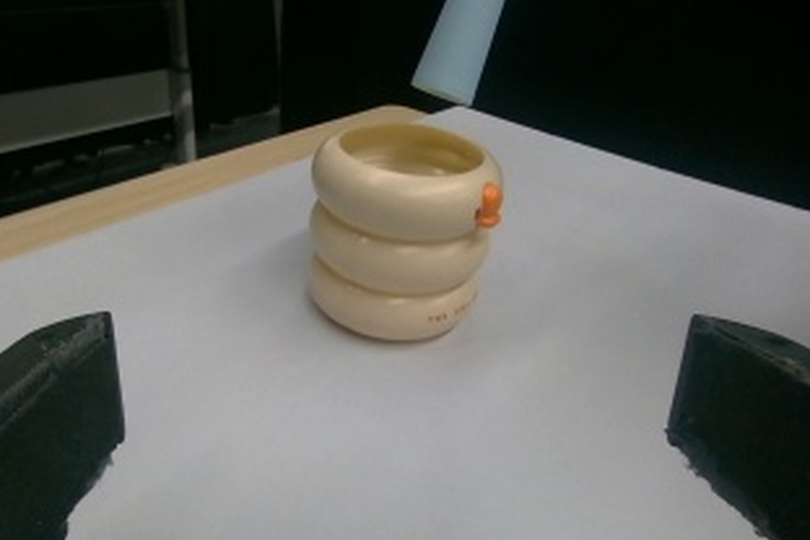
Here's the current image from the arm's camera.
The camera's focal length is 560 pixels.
Query: i wonder if the holder is wider than 0.23 m
(yes/no)
Result: no
Query: What's the camera depth reading for the holder, in m? No need to be exact.
Result: I'd estimate 0.27 m.
